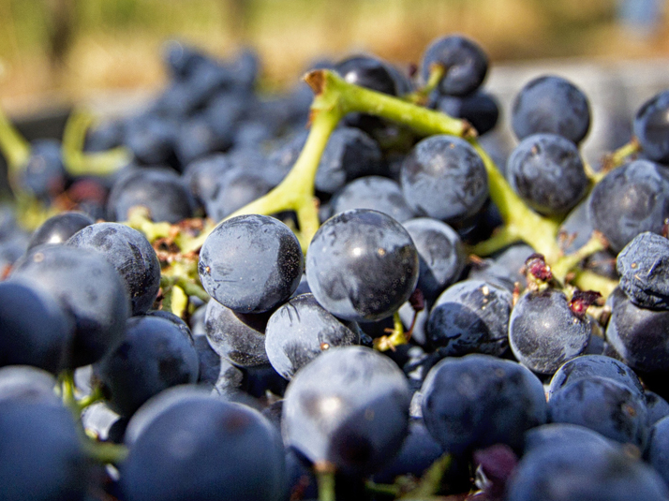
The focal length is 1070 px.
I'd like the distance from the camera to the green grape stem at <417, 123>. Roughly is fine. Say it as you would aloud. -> Fifteen centimetres
